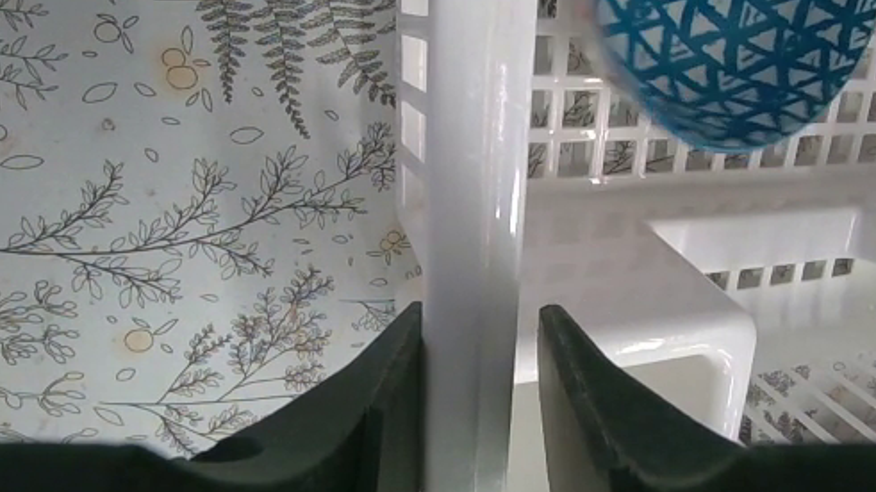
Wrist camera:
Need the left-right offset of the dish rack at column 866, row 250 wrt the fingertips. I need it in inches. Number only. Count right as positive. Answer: 6.5
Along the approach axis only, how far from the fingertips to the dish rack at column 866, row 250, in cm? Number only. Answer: 10.4
